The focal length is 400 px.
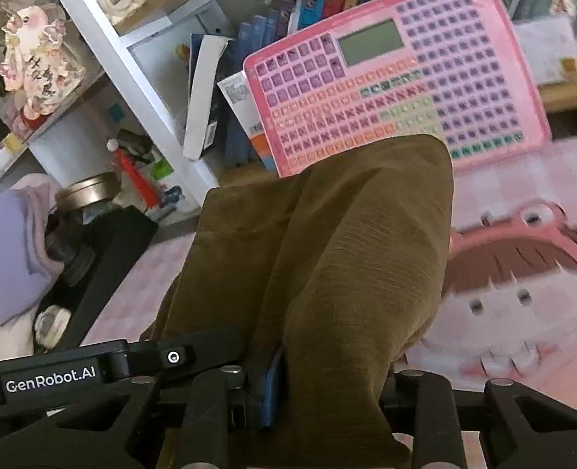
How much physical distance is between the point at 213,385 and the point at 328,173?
0.313 feet

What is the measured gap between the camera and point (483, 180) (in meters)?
0.380

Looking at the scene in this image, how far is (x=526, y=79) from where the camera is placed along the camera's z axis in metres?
0.354

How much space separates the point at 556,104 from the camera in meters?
0.363

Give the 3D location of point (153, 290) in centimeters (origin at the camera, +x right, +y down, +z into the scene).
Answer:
(-19.4, 7.8, 56.4)

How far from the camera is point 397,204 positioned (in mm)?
139

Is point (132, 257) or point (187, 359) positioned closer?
point (187, 359)

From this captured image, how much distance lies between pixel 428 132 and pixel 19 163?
2.920 ft

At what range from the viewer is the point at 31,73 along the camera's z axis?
524 mm

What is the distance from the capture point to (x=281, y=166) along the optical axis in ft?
1.612

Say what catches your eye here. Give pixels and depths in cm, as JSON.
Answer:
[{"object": "pink toy keyboard tablet", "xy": [399, 94], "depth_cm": 41.5}]

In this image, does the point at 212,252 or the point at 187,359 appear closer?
the point at 187,359

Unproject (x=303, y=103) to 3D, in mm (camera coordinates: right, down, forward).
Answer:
(16, -152, 462)

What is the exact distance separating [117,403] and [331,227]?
0.089 meters

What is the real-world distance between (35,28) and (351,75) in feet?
1.595

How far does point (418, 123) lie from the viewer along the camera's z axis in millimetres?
414

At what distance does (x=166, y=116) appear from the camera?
1.739 ft

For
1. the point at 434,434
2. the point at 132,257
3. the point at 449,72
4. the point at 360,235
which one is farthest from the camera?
the point at 132,257
